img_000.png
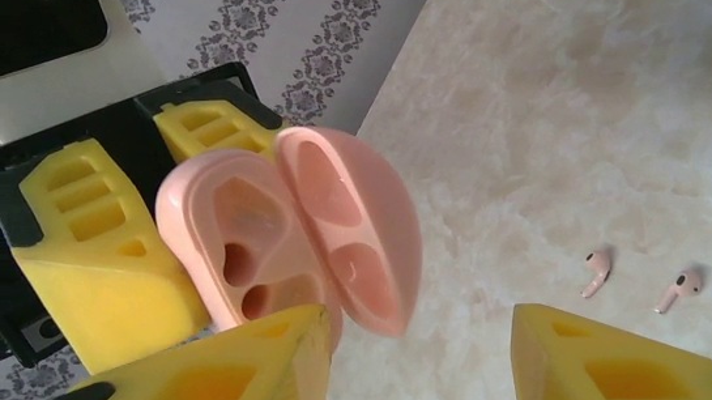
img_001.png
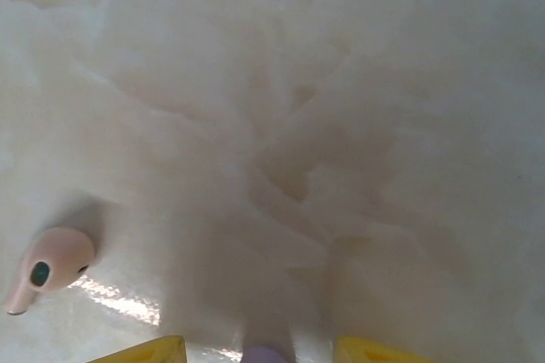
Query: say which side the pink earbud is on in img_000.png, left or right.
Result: right
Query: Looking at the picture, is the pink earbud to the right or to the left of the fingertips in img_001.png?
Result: left
